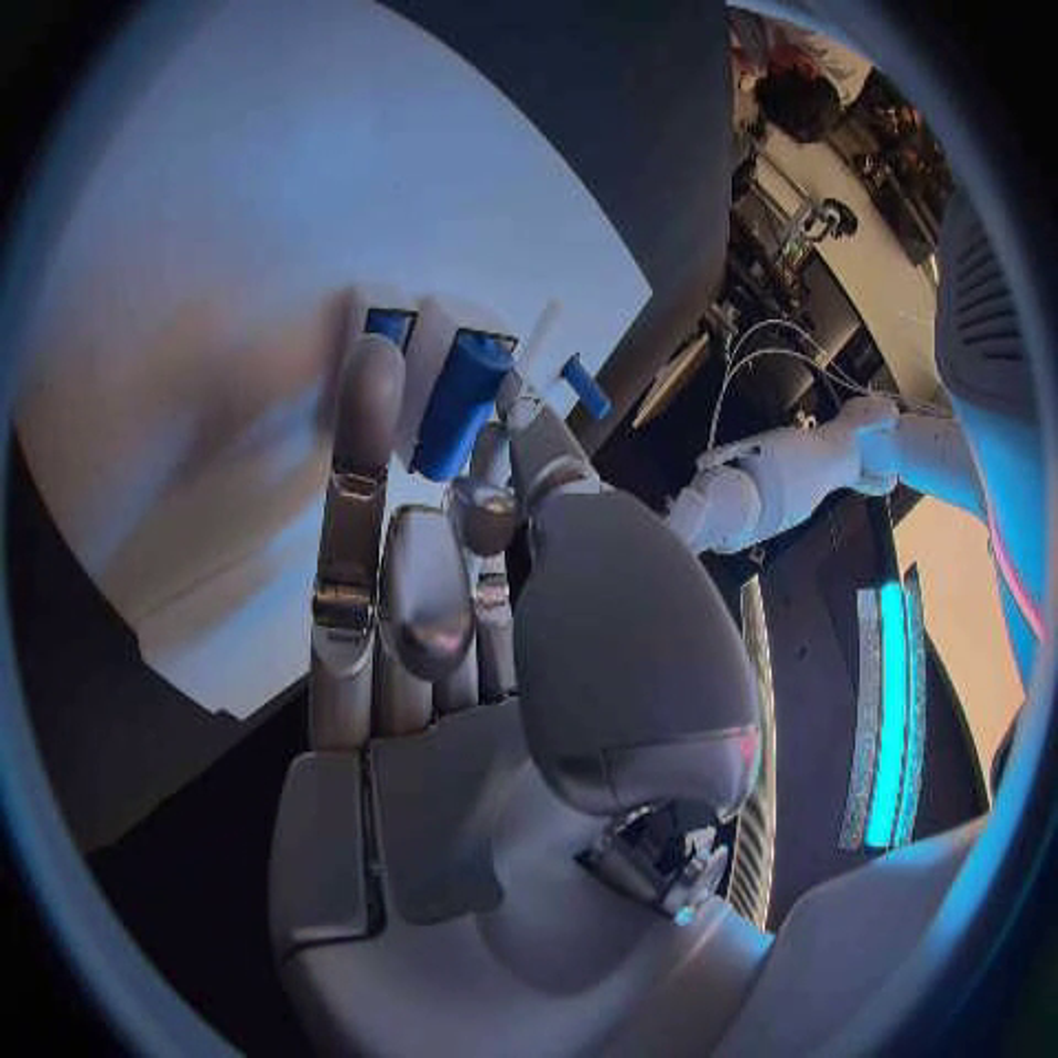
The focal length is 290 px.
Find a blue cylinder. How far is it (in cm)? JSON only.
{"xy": [468, 384], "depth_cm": 11.3}
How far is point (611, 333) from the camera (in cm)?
24.9
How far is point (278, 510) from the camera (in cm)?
10.9
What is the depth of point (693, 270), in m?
0.279
